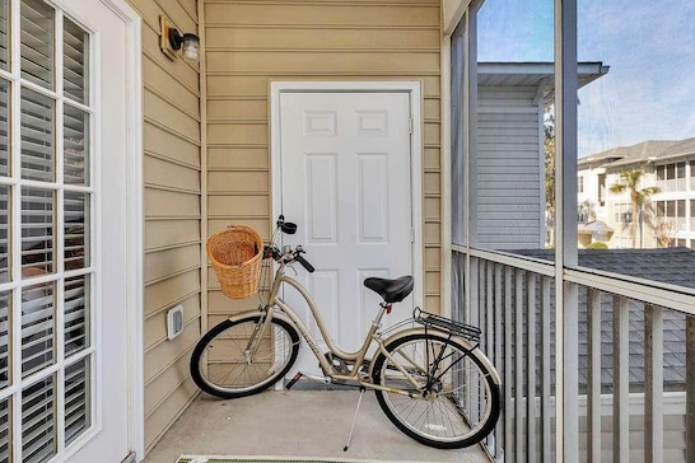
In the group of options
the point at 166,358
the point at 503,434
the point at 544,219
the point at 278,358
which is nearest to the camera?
the point at 544,219

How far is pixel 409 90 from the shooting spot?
2.91m

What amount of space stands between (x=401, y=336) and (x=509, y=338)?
1.79 ft

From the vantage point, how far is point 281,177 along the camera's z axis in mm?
2889

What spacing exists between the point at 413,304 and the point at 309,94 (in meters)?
1.60

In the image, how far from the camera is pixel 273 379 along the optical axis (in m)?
2.78

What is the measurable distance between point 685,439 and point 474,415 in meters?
1.41

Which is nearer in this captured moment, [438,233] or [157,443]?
[157,443]

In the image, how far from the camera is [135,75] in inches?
81.1

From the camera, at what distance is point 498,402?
77.1 inches

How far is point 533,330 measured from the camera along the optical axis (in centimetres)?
171

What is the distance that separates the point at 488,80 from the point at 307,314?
1.82 m

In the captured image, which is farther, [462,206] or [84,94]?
[462,206]

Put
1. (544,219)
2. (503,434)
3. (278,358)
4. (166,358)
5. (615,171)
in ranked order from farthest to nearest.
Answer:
(278,358) > (166,358) > (503,434) > (544,219) > (615,171)

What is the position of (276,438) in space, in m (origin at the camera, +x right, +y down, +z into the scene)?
(-0.38, 1.11, 2.24)

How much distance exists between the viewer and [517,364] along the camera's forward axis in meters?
1.85

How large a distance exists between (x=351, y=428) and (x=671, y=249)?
180 centimetres

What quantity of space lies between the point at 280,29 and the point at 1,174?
208cm

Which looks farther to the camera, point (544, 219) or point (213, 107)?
point (213, 107)

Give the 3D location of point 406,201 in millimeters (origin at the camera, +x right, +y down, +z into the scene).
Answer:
(406, -203, 2895)

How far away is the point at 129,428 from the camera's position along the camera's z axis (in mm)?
2002

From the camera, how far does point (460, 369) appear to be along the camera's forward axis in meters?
2.37

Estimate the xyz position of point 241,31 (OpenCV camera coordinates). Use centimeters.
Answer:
(-71, -135, 292)
